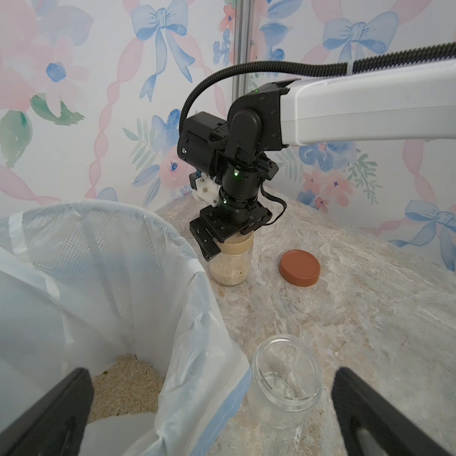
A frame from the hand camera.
Operator: Which direction and how far sideways to align the fingertips with the jar at (230, 266) in metres?
Robot: 0.031 to the right
Operator: How far ahead of the fingertips, in the direction they point, is the jar at (230, 266) in metres? Number only.
Robot: 0.338
